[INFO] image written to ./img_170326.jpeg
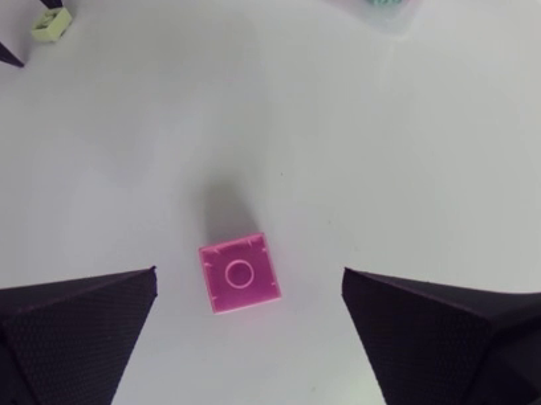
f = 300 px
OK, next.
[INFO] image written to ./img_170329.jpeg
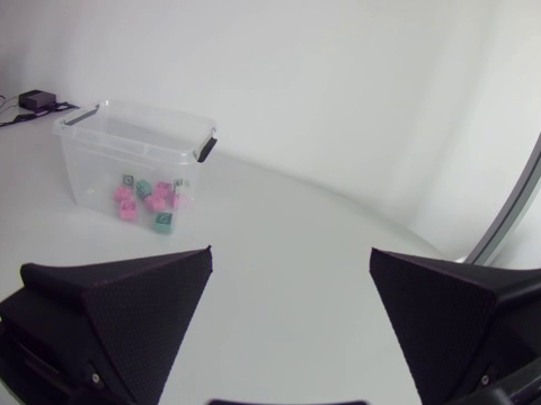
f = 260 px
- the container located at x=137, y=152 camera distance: 0.320m.
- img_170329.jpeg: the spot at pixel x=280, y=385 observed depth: 0.269m.
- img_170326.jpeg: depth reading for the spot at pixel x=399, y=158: 0.173m.
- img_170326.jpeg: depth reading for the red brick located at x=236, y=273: 0.136m.
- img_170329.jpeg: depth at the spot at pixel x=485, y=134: 0.570m.
